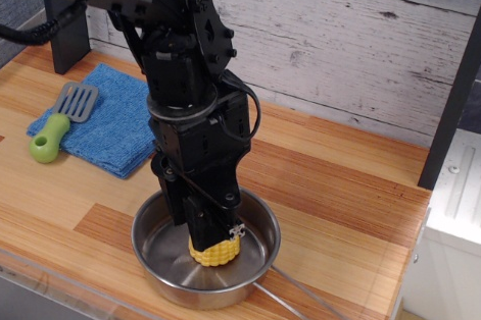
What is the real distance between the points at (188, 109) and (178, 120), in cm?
0.8
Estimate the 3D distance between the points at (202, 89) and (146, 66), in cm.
3.3
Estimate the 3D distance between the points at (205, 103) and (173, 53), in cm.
3.5
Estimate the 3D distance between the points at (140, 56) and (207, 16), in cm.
4.2
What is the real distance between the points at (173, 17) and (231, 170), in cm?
10.8
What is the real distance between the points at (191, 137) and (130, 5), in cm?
9.5
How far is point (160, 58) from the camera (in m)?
0.317
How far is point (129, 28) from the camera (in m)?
0.317
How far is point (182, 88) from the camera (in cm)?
32.5
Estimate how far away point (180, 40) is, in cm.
32.0
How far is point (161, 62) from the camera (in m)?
0.318
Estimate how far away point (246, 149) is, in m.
0.371
